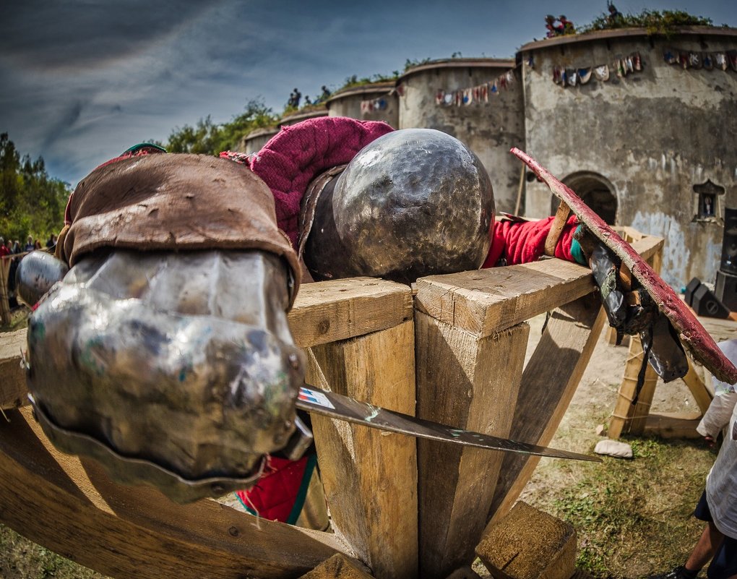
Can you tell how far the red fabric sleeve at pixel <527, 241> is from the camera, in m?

1.298m

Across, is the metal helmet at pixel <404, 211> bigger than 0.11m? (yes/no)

Yes

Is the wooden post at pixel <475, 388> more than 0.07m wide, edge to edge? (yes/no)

Yes

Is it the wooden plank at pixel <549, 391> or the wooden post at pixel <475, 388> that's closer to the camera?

The wooden post

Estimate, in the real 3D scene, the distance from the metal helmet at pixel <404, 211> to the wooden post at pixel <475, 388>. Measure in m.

0.291m

